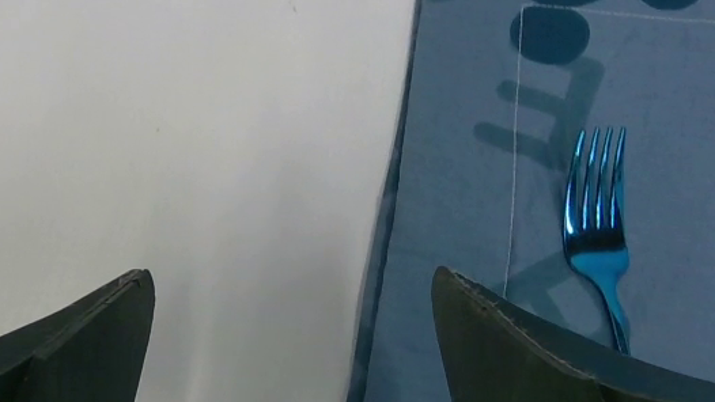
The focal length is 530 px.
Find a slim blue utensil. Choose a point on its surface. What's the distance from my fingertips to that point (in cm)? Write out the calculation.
Where the fingertips would meet: at (290, 283), depth ≈ 14.9 cm
Slim blue utensil: at (596, 247), depth ≈ 20.4 cm
Ahead = object depth - fingertip depth = 20.4 - 14.9 = 5.5 cm
Right of the fingertips ≈ 11.9 cm
Down from the fingertips ≈ -0.7 cm
Distance = √(ahead² + right² + down²) = √(5.5² + 11.9² + (-0.7)²) = 13.1 cm
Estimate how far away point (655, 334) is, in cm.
19.3
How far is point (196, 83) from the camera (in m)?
0.240
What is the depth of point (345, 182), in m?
0.221
